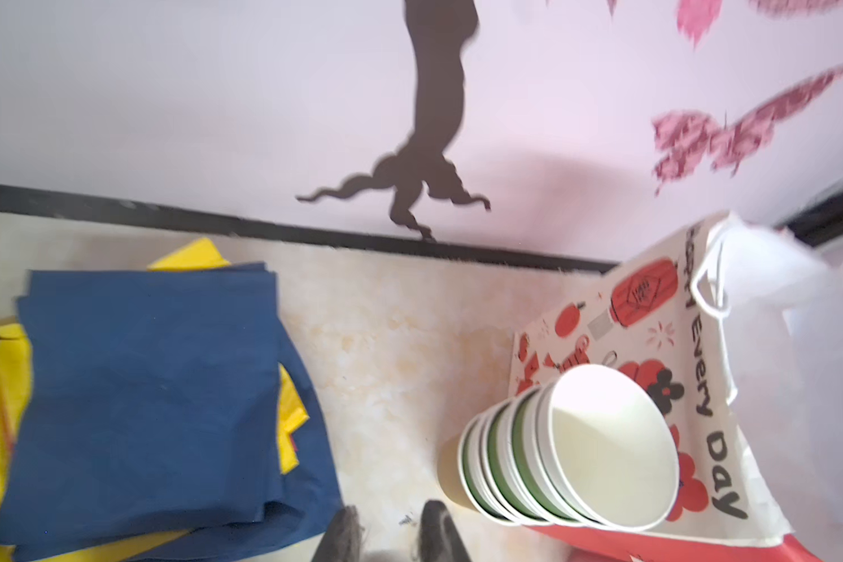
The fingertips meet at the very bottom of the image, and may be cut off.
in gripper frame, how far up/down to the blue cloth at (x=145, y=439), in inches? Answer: Down by 5.4 in.
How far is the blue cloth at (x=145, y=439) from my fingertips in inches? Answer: Roughly 11.6 in.
